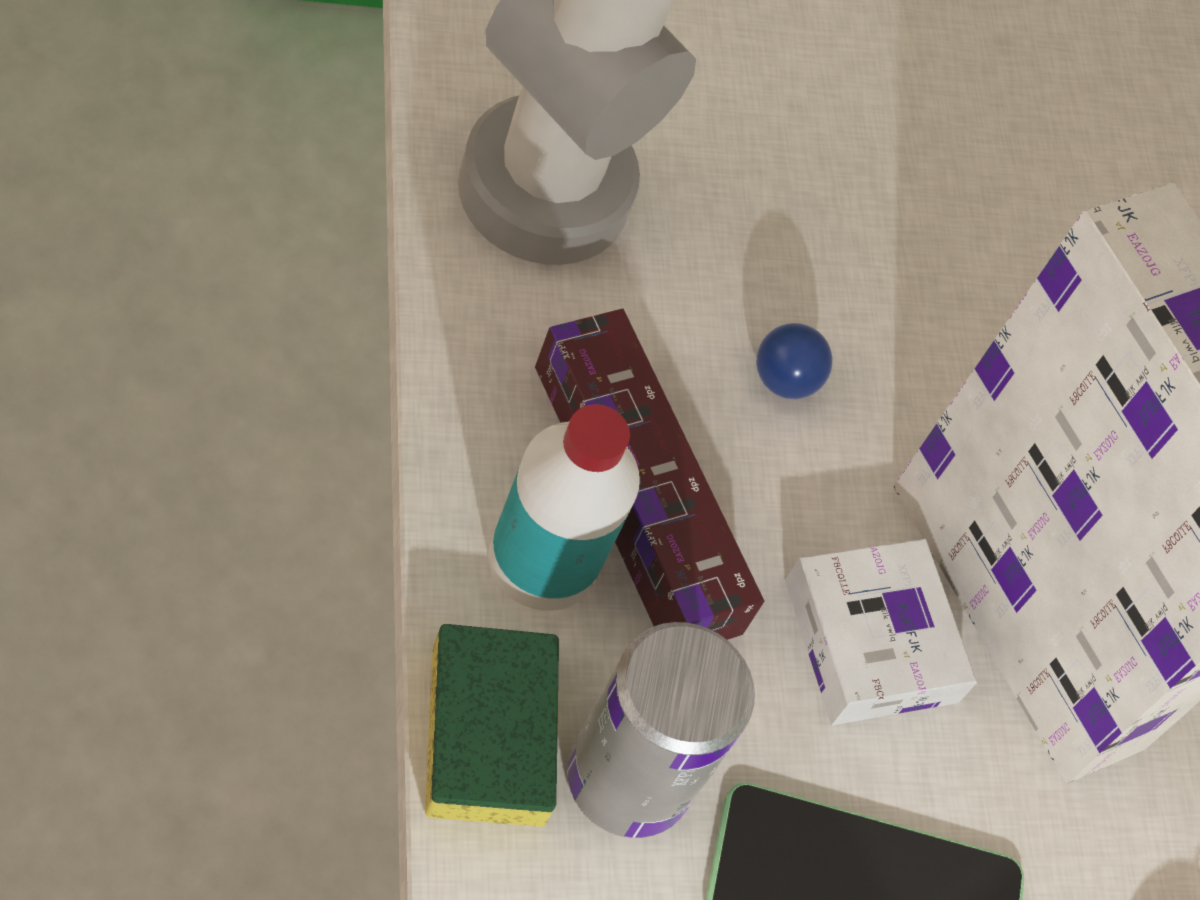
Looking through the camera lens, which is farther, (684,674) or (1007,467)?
(1007,467)

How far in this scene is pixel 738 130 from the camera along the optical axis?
1365 mm

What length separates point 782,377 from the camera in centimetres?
124.8

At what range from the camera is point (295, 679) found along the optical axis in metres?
1.956

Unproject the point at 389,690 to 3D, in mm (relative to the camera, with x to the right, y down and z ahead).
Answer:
(-184, 210, 1969)

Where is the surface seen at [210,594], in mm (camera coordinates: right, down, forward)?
(-341, 127, 1977)

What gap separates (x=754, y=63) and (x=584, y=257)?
198mm

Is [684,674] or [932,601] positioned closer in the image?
[684,674]

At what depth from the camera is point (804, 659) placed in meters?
1.199

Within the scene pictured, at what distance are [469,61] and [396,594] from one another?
13.69 inches

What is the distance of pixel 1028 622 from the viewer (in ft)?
3.872

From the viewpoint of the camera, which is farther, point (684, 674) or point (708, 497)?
point (708, 497)

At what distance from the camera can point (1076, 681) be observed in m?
1.157

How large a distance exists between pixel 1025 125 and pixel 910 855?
1.649ft

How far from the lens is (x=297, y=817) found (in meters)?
1.896

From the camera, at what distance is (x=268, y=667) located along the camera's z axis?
195.6cm

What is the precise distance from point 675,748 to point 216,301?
1198 millimetres
